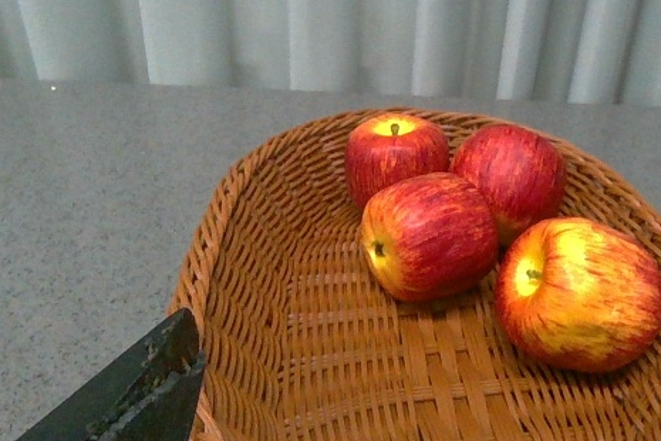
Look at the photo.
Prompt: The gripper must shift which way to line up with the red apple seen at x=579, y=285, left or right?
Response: right

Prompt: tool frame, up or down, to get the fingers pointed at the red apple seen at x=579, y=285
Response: down

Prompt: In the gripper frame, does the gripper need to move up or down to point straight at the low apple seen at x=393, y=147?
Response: down

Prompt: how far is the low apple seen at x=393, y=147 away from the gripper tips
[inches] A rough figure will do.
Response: around 10 in

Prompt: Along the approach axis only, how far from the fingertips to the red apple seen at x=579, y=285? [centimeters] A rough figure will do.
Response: around 11 cm

